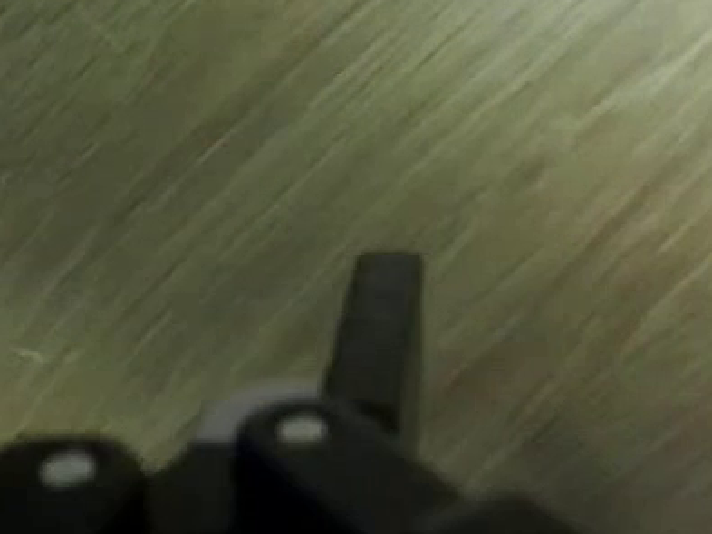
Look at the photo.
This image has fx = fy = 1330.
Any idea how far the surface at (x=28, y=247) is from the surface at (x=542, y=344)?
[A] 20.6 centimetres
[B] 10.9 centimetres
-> B
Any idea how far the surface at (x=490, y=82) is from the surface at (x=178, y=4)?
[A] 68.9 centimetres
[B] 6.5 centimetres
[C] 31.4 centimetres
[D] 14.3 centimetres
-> B
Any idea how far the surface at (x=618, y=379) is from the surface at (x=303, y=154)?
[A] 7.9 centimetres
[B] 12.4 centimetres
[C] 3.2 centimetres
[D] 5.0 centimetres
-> A
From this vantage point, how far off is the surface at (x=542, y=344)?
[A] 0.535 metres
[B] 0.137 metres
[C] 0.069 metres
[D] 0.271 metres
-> D
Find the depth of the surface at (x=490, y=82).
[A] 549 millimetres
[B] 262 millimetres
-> B
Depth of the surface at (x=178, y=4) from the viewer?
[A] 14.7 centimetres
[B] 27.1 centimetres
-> B
